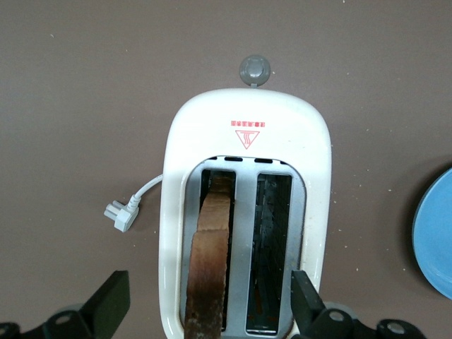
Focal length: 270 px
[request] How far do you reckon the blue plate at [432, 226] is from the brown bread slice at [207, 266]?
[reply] About 352 mm
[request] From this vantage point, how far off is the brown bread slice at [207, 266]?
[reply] About 137 mm
